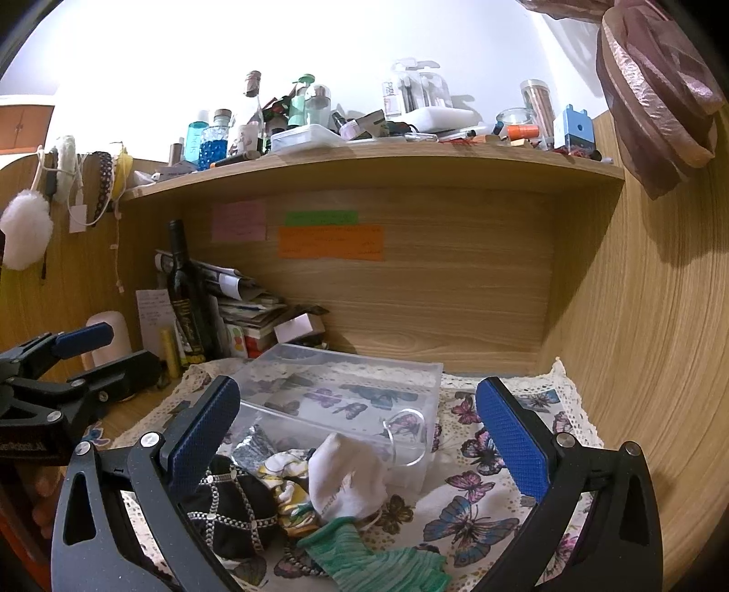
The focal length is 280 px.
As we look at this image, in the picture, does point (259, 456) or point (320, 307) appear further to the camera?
point (320, 307)

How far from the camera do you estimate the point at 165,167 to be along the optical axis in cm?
33.0

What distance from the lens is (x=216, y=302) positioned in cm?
43.6

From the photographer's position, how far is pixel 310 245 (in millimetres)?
515

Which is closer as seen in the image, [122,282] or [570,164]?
[570,164]

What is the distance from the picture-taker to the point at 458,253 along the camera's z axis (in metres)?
0.458

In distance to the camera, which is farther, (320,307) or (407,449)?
(320,307)

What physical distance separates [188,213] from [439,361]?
645mm

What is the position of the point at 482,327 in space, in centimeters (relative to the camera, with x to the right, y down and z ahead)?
(22.8, 4.6, 47.7)

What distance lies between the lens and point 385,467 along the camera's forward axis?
0.231m

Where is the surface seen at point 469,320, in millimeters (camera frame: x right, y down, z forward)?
(202, 33, 481)

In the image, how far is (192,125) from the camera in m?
0.385

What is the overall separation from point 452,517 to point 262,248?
1.779 feet

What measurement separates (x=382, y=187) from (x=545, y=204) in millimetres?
296

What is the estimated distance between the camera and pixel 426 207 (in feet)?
1.477

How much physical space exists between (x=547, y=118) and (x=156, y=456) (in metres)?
0.537

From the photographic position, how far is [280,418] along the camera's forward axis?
265 millimetres
